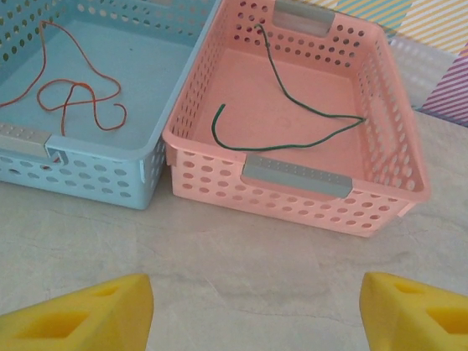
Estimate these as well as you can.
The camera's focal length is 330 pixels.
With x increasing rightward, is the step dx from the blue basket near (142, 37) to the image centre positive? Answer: yes
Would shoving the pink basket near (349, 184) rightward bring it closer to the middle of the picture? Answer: no
